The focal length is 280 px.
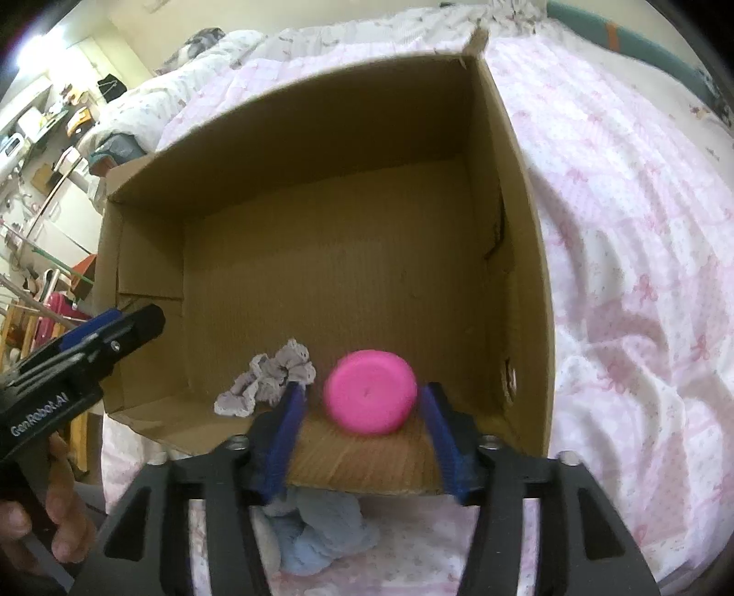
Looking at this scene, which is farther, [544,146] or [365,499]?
[544,146]

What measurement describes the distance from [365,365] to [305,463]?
0.058 metres

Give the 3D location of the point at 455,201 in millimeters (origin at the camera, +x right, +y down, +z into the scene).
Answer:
(63, -80, 178)

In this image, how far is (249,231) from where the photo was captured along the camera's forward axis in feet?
0.727

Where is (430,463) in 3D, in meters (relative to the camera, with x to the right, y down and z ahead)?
(0.028, 0.062, 0.106)

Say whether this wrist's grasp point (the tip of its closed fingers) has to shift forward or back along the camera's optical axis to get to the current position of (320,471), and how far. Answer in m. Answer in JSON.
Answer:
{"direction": "back", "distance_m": 0.021}

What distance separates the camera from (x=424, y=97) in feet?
0.368

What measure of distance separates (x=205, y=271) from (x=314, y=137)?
0.164 metres

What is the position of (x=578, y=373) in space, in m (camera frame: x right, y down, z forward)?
(0.152, 0.040, 0.156)

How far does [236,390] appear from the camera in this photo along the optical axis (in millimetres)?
195

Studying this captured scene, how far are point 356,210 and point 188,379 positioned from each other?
8.76 inches

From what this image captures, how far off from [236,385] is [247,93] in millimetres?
666

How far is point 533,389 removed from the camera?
91 millimetres

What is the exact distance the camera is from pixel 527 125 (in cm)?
23.5

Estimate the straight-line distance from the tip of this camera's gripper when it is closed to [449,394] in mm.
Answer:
68

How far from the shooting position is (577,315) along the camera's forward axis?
0.172 metres

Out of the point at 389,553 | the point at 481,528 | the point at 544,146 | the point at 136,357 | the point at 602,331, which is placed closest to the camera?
the point at 481,528

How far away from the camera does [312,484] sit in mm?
98

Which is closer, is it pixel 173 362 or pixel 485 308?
pixel 485 308

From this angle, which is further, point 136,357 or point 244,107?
point 136,357

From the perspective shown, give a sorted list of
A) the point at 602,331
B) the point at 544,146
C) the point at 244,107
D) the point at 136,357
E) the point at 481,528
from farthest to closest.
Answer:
the point at 544,146 > the point at 136,357 > the point at 602,331 > the point at 244,107 > the point at 481,528

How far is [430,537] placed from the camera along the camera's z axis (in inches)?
5.17

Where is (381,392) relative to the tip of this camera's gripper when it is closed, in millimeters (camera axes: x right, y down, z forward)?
(7, 2, 13)

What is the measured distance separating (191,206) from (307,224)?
0.387 feet

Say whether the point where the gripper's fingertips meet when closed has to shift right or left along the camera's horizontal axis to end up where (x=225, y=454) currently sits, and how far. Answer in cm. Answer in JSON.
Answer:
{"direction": "left", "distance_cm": 4.3}

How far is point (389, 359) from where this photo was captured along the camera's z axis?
0.145m

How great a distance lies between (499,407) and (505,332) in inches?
1.82
